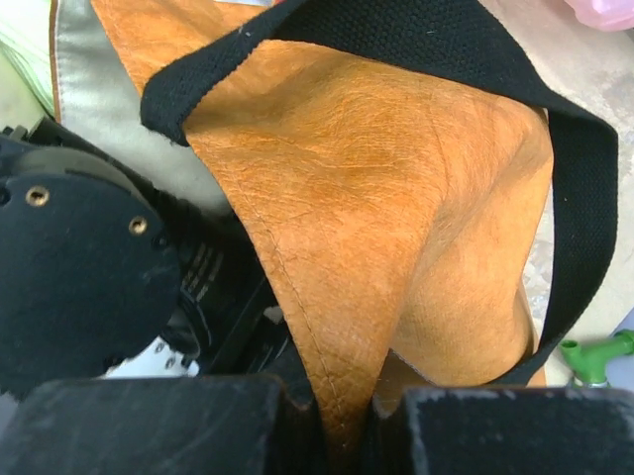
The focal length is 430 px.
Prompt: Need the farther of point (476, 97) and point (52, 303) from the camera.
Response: It would be point (476, 97).

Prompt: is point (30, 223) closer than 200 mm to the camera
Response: yes

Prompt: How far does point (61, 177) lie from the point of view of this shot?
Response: Point (61, 177) sits about 102 mm away.

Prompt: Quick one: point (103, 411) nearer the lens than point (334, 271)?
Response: yes

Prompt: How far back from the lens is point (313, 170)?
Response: Close to 109 mm.

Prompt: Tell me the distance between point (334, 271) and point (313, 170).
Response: I'd say 31 mm.

